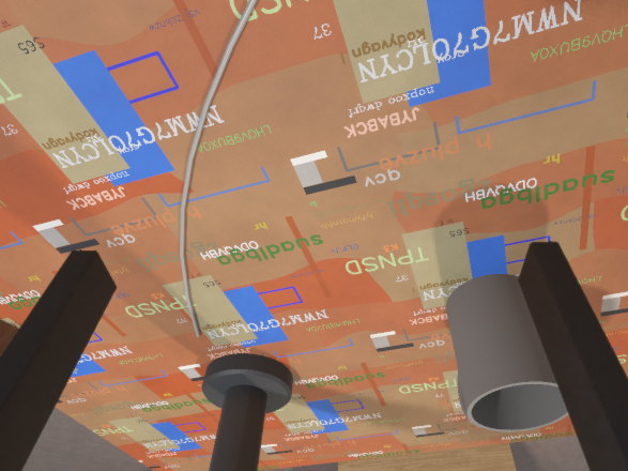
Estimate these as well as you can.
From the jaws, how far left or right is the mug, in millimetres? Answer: 113 to the right
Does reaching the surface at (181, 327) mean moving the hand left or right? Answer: left
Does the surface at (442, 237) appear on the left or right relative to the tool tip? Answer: right
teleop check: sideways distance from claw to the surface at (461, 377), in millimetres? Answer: 93 to the right
